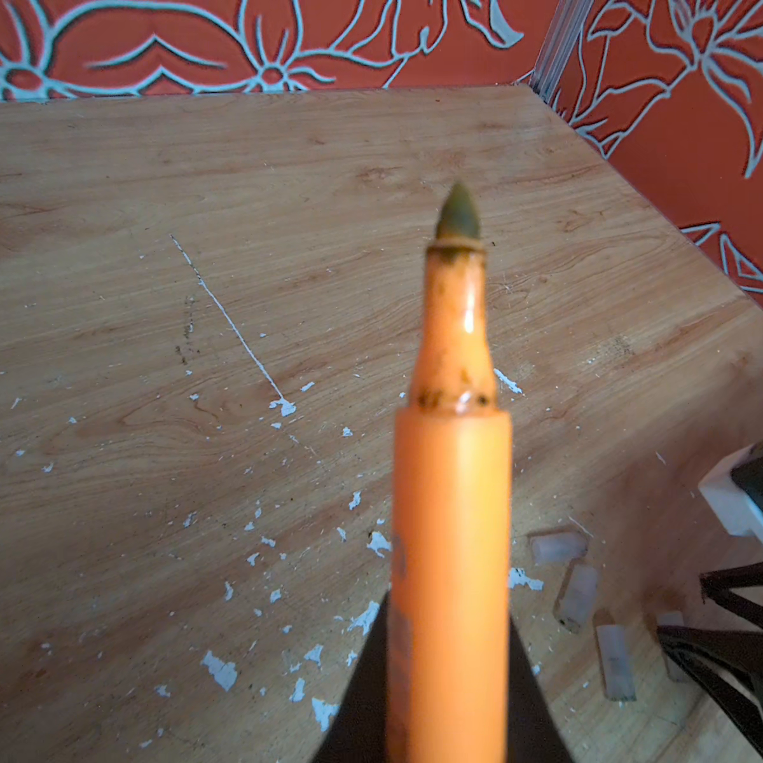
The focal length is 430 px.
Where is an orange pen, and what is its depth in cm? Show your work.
Position in the image: (425, 735)
Opposite edges: (393, 472), (510, 474)
Apparent size = √((510 - 393)² + (474 - 472)²) = 117 px
True size ≈ 1.4 cm
Depth = focal length · true size / apparent size = 430 · 1.4 / 117 = 5.1 cm
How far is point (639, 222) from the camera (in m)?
0.549
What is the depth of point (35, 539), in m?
0.220
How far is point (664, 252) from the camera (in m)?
0.527
